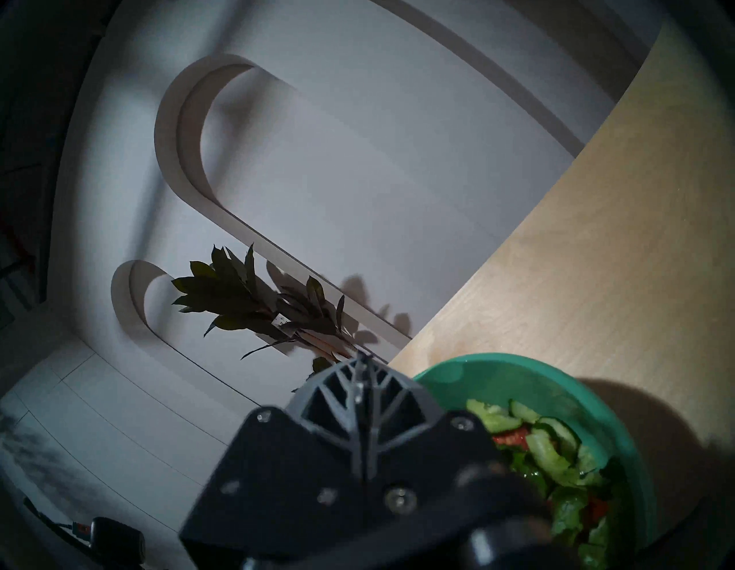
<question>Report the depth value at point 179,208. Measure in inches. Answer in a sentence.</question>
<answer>The distance between the lens and point 179,208 is 56.8 in.</answer>
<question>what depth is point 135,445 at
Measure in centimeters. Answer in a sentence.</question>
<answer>The camera sees point 135,445 at a depth of 171.5 cm.</answer>
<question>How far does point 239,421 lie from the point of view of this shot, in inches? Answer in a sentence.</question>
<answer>Point 239,421 has a depth from the camera of 80.4 in.</answer>
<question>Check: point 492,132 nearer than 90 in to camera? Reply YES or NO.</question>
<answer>YES</answer>
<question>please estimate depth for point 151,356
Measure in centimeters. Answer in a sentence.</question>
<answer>In camera coordinates, point 151,356 has a depth of 192.7 cm.</answer>
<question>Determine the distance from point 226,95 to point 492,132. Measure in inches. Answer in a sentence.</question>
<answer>The distance separating point 226,95 and point 492,132 is roughly 54.3 in.</answer>
